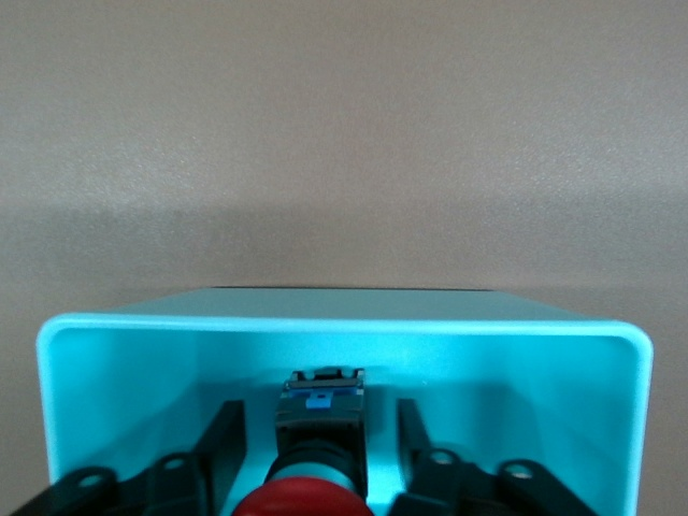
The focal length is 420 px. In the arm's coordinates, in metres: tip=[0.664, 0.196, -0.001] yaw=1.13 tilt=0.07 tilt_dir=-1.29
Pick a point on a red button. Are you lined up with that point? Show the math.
Red button: pixel (318, 450)
Going straight down, the gripper lands at: (322, 414)
Gap right in the image ≈ 0.006 m
Gap up in the image ≈ 0.020 m, after correcting for the viewing angle (in raw pixels, the point is below the landing spot)
Image right, in the arm's axes = (cos(yaw), sin(yaw)) = (cos(1.13), sin(1.13)) = (0.427, 0.904)
Image up, in the arm's axes = (-sin(yaw), cos(yaw)) = (-0.904, 0.427)
Move = gap right × image right + gap up × image up = 0.006 × (0.427, 0.904) + 0.020 × (-0.904, 0.427) = (-0.016, 0.014) m
Goal = tip + move = (0.664, 0.196) + (-0.016, 0.014) = (0.648, 0.210) m
Distance to move = √((-0.016)² + 0.014²) = 0.021 m
Lined up (within 0.02 m)? 0.021 ≥ 0.02, so no
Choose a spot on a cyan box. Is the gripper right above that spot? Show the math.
Cyan box: pixel (344, 328)
Going straight down, the gripper lands at: (322, 414)
Gap right in the image ≈ 0.015 m
Gap up in the image ≈ 0.058 m
Image right, in the arm's axes = (cos(yaw), sin(yaw)) = (cos(1.13), sin(1.13)) = (0.427, 0.904)
Image up, in the arm's axes = (-sin(yaw), cos(yaw)) = (-0.904, 0.427)
Move = gap right × image right + gap up × image up = 0.015 × (0.427, 0.904) + 0.058 × (-0.904, 0.427) = (-0.046, 0.038) m
Goal = tip + move = (0.664, 0.196) + (-0.046, 0.038) = (0.618, 0.234) m
Distance to move = √((-0.046)² + 0.038²) = 0.060 m
Lined up (within 0.02 m)? 0.060 ≥ 0.02, so no
